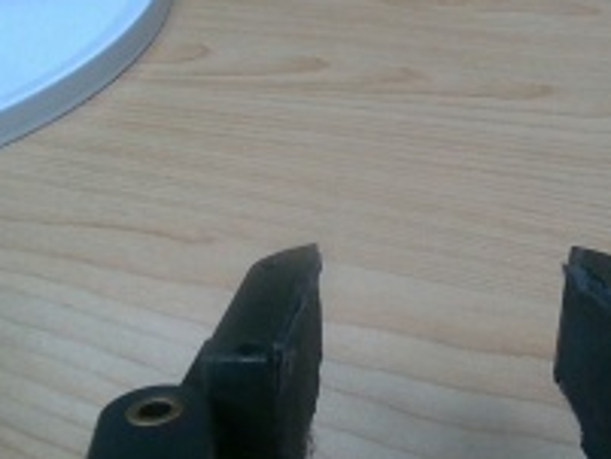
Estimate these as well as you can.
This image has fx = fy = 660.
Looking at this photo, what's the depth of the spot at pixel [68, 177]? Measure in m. 0.228 m.
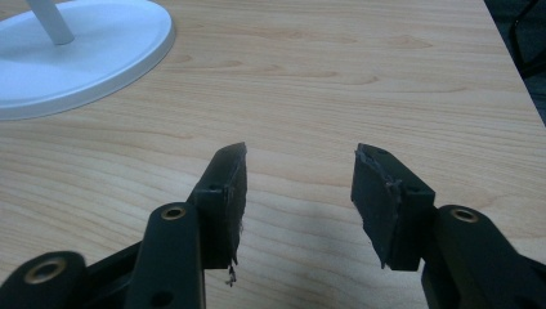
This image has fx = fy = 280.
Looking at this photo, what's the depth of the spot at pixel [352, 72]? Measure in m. 0.231 m.
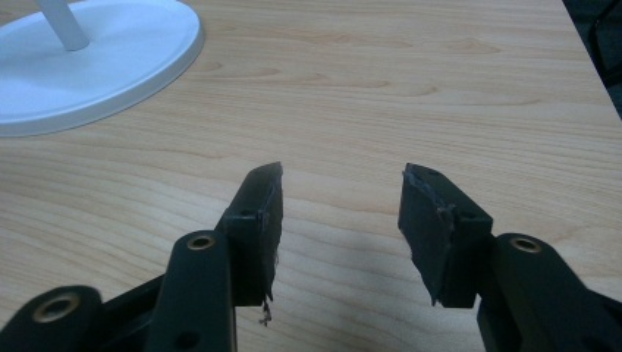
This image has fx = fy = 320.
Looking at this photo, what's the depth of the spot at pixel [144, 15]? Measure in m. 0.305 m.
